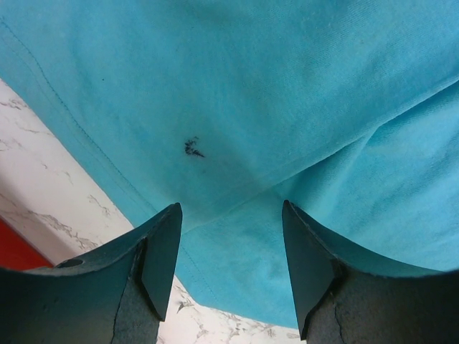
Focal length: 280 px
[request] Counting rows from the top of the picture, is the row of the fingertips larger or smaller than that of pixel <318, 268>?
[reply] smaller
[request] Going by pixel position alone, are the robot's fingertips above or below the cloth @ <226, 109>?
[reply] below
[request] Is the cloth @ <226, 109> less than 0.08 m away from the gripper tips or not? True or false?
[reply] true
